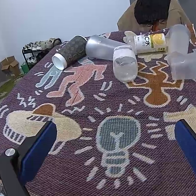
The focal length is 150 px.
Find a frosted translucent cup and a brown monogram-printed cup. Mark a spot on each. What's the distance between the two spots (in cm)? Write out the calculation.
Frosted translucent cup: at (101, 50), depth: about 48.9 cm
Brown monogram-printed cup: at (69, 55), depth: about 50.3 cm
Gap across the image: about 11.6 cm
Depth gap = 50.3 - 48.9 = 1.4 cm
Distance = sqrt(gap across the image^2 + depth gap^2) = sqrt(11.6^2 + 1.4^2) = 11.7 cm
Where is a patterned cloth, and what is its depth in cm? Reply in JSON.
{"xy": [129, 106], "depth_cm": 31.2}
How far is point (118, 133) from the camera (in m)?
0.255
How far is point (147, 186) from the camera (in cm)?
16.4
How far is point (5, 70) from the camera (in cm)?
226.3
